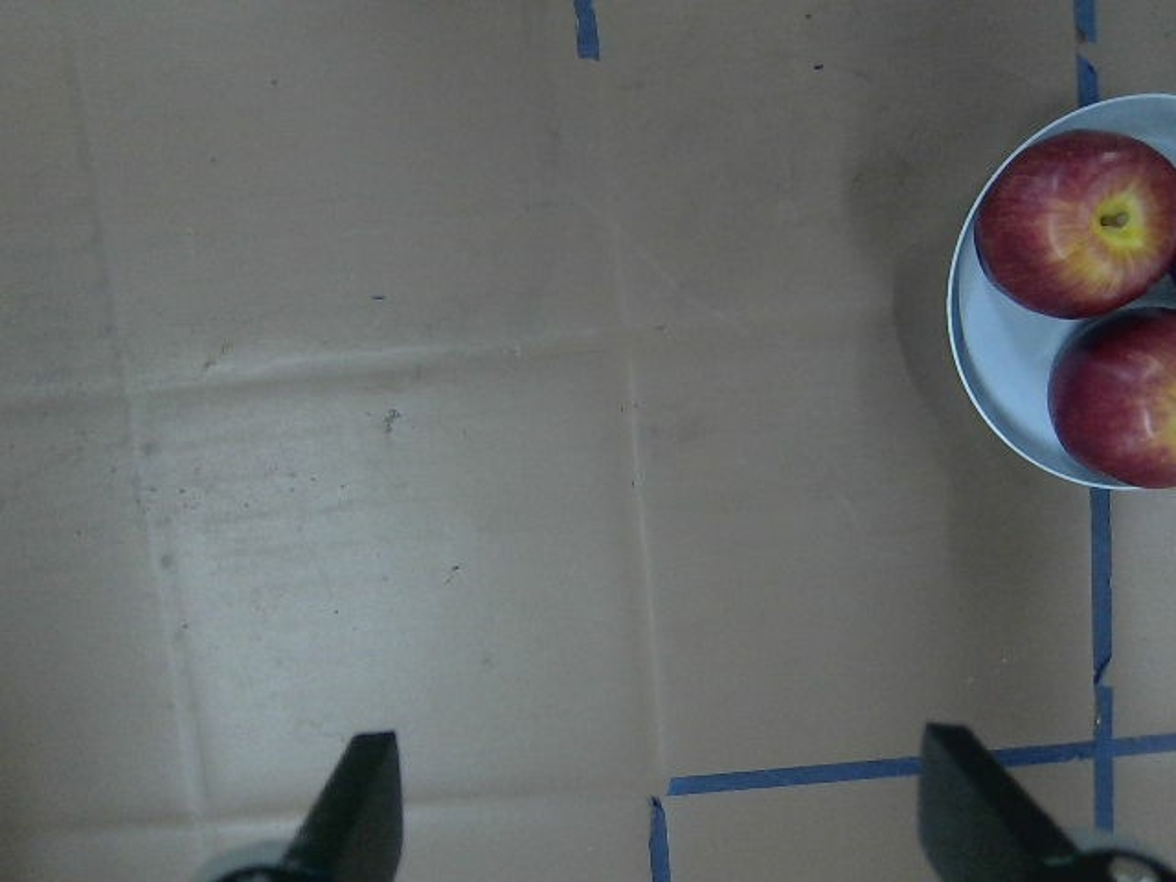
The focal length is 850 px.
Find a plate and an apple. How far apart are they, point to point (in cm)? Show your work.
Plate: at (1006, 344), depth ≈ 41.1 cm
Apple: at (1075, 221), depth ≈ 34.2 cm
Gap in the image plane ≈ 4.2 cm
Depth gap = 41.1 − 34.2 = 6.9 cm
Straight-line distance = √(gap in the image plane² + depth gap²) = √(4.2² + 6.9²) = 8.1 cm
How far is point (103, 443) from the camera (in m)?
0.43
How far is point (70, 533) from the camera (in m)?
0.44
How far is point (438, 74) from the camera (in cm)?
40.5
